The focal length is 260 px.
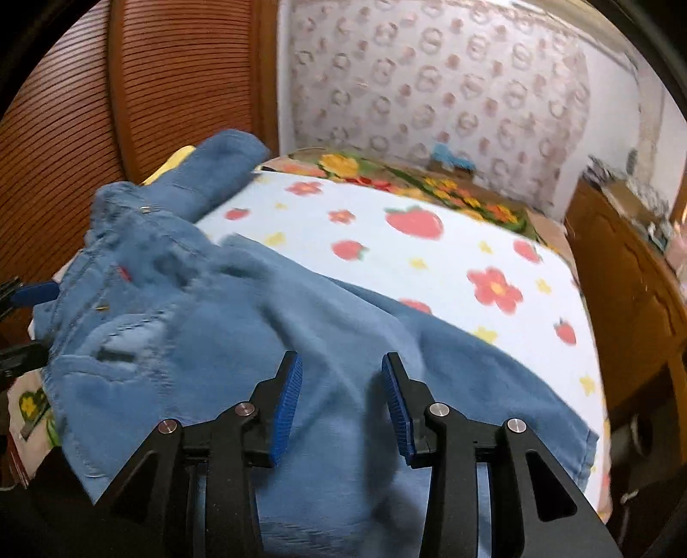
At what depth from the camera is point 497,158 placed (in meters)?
1.510

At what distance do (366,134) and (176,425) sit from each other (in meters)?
2.191

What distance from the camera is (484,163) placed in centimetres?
158.8

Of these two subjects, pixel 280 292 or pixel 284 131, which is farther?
pixel 284 131

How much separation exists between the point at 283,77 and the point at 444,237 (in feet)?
7.529

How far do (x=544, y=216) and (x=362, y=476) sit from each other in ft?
4.928

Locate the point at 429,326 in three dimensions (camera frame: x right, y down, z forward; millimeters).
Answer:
(47, 18, 138)

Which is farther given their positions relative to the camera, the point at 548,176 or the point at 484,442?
the point at 548,176

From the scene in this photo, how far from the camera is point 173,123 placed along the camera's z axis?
0.689m

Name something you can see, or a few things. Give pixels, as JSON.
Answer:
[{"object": "bed", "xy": [429, 265]}, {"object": "wooden sliding doors", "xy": [129, 86]}]

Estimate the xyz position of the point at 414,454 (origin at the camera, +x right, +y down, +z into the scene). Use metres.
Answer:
(0.020, 0.044, 0.061)

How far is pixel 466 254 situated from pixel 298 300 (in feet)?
0.610

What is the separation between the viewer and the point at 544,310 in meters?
0.194

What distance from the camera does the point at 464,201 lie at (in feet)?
3.215

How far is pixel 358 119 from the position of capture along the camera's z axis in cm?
175.6

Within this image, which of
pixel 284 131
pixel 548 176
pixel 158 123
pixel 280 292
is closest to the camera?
pixel 280 292

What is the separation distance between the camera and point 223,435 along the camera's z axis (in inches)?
2.43

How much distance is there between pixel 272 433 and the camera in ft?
0.220
